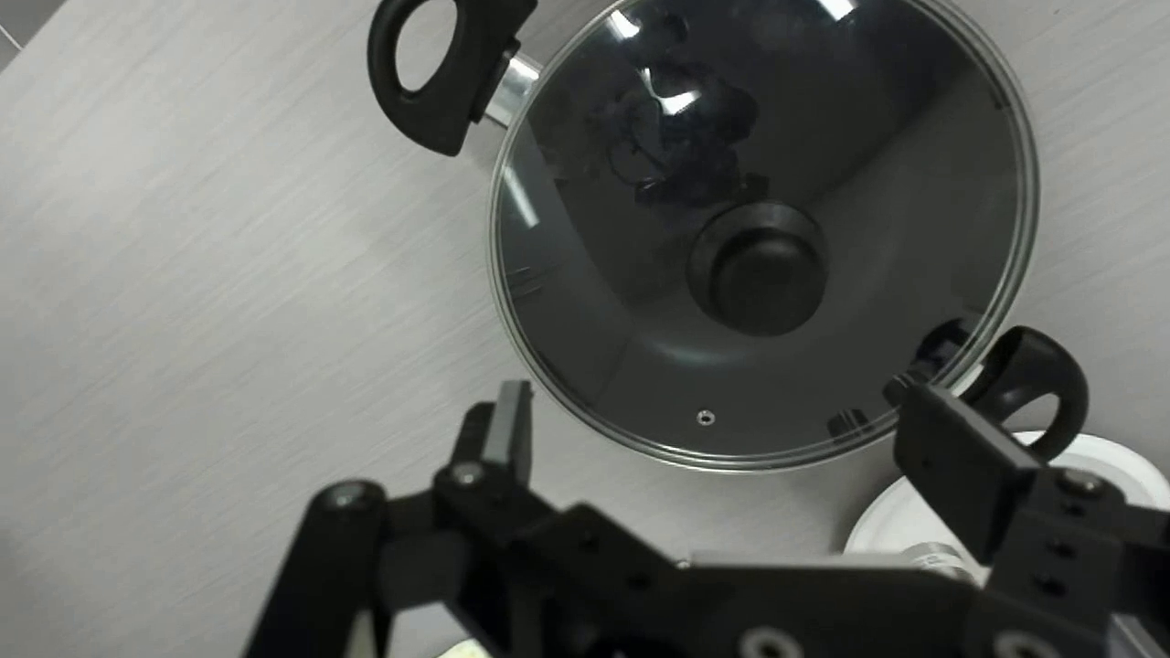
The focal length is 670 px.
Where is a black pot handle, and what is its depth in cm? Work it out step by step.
Location: (1029, 366)
Opposite edges: (988, 355), (1082, 426)
Apparent size = sqrt((1082 - 988)^2 + (426 - 355)^2) = 118 px
Physical size: about 6.1 cm
Distance from the camera = focal length * physical size / apparent size = 670 * 6.1 / 118 = 34.6 cm
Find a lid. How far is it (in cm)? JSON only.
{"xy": [757, 298], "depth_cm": 27.5}
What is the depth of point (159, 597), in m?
0.628
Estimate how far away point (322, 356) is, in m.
0.499
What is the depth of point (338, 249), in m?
0.461
